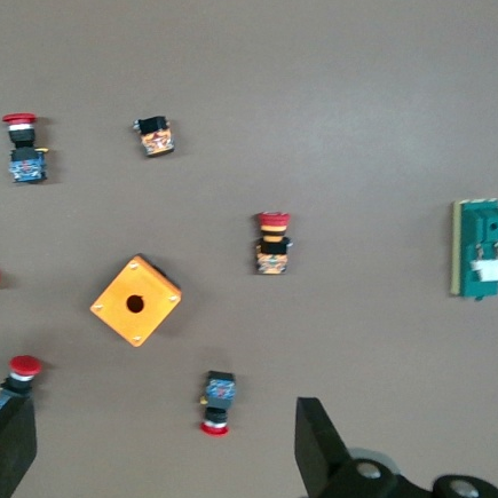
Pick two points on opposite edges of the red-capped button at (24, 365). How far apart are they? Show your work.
True size ≈ 3.7 cm
Opposite edges: (10, 365), (41, 365)
Apparent size = 41 − 10 = 31 px
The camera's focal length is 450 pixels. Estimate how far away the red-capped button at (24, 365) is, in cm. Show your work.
Distance from the camera = focal length × true size ÷ apparent size = 450 × 3.7 ÷ 31 = 53.7 cm
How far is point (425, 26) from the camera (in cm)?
52.4
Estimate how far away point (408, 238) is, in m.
0.564
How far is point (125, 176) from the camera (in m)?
0.546
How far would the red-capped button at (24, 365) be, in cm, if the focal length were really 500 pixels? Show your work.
Distance from the camera = focal length × true size ÷ apparent size = 500 × 3.7 ÷ 31 = 59.7 cm
